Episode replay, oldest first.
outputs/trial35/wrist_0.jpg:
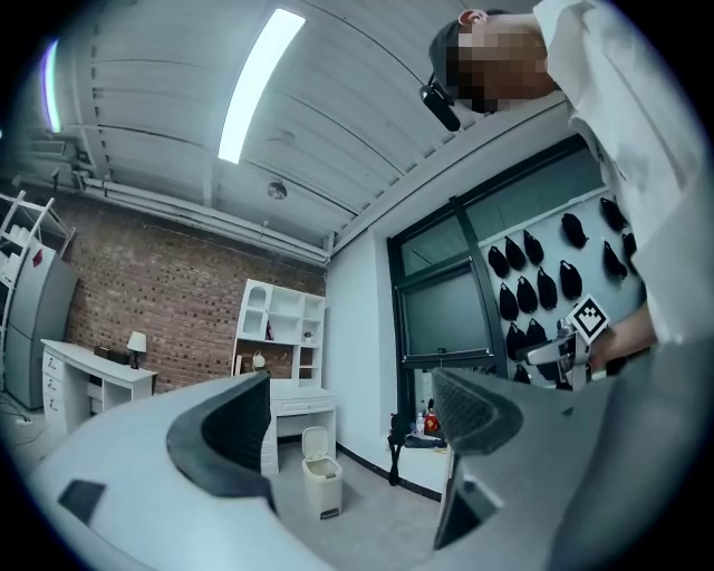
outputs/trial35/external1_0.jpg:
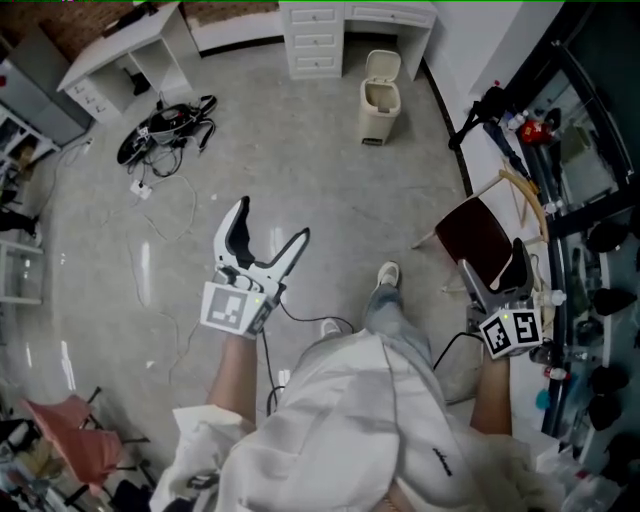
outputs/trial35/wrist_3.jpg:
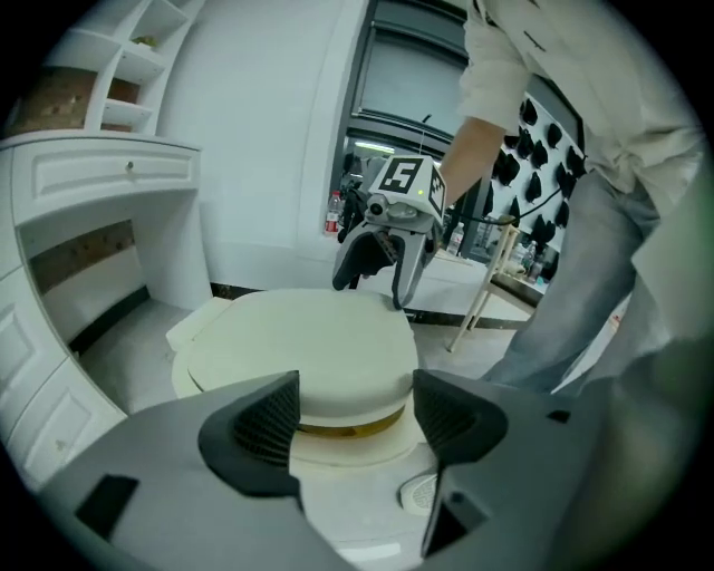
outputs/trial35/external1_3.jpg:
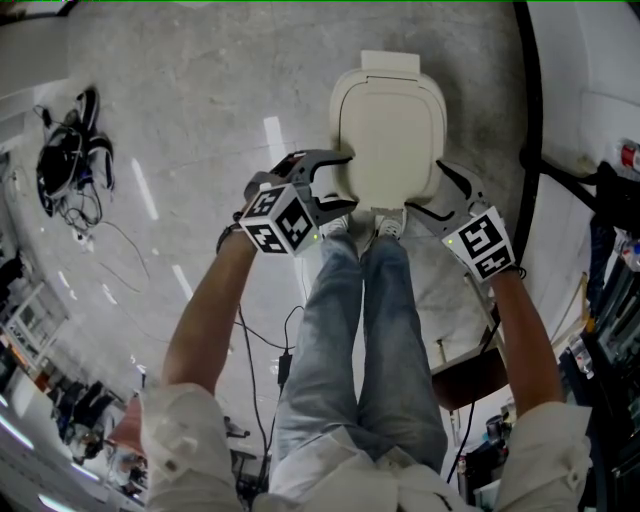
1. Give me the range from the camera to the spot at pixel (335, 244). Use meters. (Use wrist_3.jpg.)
Approx. 0.73 m.
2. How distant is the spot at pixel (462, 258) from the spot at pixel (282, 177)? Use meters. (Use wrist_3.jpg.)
Approx. 1.08 m.
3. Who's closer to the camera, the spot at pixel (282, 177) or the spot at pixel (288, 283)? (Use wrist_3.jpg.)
The spot at pixel (282, 177).
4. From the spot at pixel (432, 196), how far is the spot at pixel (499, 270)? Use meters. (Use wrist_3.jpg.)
Approx. 1.14 m.
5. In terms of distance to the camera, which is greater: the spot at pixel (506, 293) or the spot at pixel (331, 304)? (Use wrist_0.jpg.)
The spot at pixel (331, 304).
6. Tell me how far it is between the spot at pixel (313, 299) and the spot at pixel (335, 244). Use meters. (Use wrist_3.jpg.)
Approx. 0.60 m.
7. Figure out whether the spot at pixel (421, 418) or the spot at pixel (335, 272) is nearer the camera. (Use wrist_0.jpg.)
The spot at pixel (421, 418).
